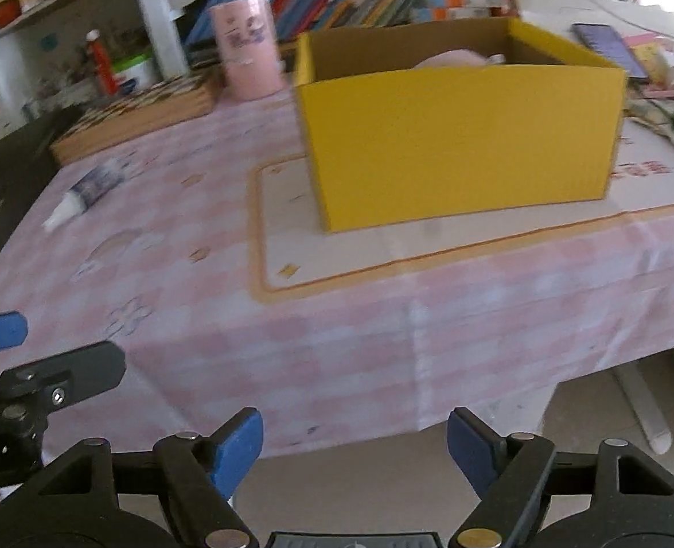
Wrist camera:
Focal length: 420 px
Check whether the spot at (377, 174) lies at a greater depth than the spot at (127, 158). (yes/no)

No.

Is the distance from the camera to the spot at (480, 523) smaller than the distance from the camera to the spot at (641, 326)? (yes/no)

Yes.

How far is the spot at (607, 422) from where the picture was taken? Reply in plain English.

Estimated at 87.3 cm.

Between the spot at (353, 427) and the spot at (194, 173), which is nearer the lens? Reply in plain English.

The spot at (353, 427), it seems.

